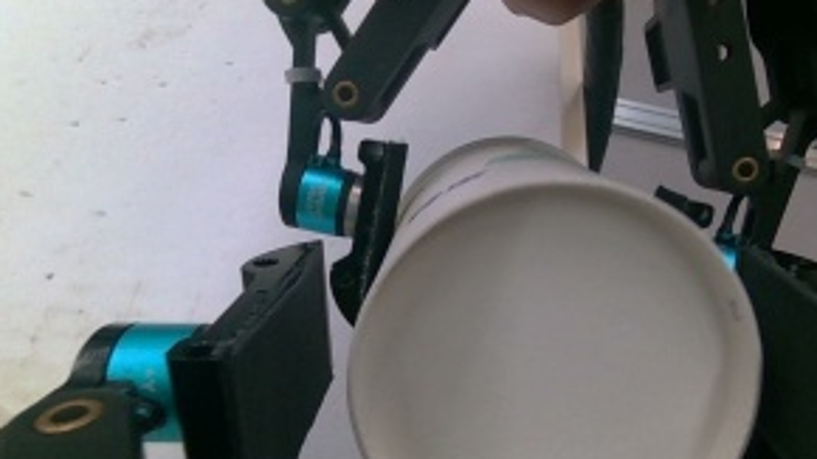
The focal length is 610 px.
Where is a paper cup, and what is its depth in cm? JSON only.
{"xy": [553, 359], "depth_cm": 7.6}
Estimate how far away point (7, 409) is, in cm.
20.2
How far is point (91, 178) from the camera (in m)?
0.26
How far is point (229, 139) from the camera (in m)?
0.28
